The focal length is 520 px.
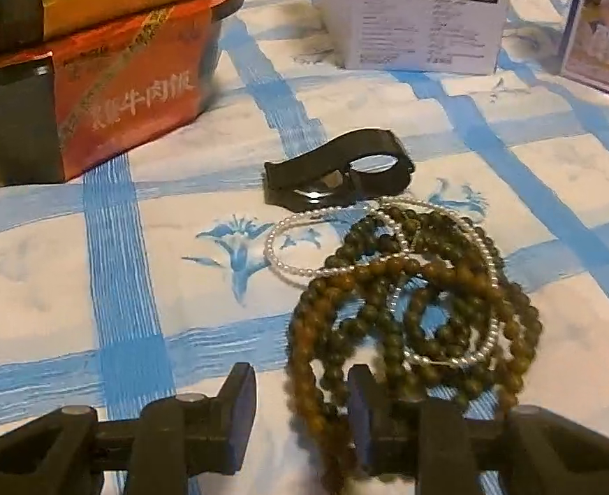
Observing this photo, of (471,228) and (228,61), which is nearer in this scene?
(471,228)

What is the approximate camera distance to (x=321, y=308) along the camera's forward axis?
0.202m

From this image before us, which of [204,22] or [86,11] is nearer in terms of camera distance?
[86,11]

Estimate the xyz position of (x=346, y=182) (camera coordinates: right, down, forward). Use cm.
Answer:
(2.2, -3.4, 27.4)

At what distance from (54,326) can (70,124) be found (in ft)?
0.378

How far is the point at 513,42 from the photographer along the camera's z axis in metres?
0.468

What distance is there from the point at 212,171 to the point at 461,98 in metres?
0.195

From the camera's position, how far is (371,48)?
1.254 feet

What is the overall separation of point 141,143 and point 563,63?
1.228 ft

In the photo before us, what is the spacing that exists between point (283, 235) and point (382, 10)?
0.708ft

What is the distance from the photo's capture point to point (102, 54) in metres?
0.241

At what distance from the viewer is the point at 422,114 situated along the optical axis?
343mm

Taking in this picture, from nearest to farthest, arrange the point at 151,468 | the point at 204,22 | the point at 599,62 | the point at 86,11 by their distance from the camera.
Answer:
the point at 151,468
the point at 86,11
the point at 204,22
the point at 599,62

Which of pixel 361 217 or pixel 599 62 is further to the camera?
pixel 599 62

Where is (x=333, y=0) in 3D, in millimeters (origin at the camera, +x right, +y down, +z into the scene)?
(25, -217, 421)

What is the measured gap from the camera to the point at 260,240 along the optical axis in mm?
246

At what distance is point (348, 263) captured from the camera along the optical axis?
22.3 centimetres

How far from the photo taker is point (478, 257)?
22.8 centimetres

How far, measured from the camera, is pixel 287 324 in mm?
209

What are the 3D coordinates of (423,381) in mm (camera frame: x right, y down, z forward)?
(43, 49, 182)

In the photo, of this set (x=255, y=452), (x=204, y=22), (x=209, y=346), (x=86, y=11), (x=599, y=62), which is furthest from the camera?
(x=599, y=62)

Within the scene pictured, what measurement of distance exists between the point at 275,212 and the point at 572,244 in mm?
160
